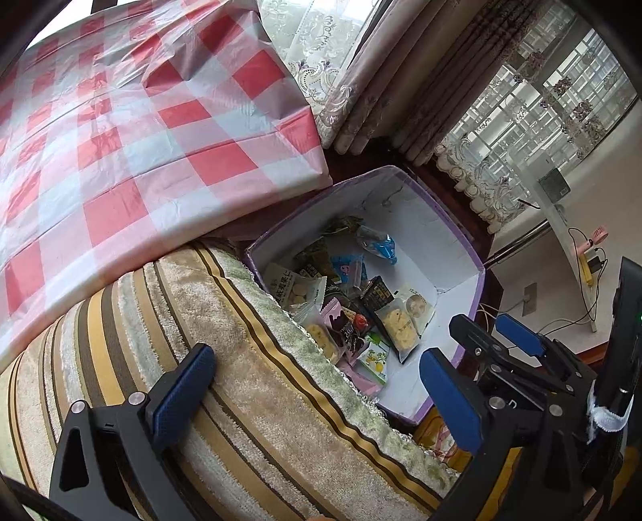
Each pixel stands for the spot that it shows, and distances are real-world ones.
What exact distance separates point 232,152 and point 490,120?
173.1 cm

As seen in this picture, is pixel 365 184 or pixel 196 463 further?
pixel 365 184

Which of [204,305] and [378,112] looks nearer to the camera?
[204,305]

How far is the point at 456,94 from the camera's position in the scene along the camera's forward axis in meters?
0.935

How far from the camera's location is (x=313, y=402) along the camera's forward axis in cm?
10.3

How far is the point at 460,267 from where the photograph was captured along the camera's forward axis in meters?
0.385

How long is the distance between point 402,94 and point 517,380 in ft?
4.515

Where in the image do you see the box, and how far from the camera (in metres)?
[462, 236], 0.362 metres

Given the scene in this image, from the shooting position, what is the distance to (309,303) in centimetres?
29.9

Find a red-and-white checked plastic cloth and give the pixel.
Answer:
(120, 132)

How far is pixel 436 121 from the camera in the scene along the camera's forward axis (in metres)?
1.144

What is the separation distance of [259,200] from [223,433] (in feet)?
0.598

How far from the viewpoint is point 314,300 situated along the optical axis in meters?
0.300

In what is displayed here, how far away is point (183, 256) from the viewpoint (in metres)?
0.157

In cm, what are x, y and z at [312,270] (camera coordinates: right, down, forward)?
(-0.6, -0.8, 32.3)

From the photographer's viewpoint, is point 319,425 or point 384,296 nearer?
point 319,425

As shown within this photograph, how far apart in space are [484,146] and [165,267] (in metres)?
1.753

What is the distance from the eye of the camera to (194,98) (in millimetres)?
233

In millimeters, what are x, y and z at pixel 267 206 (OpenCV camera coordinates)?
(-45, -65, 218)
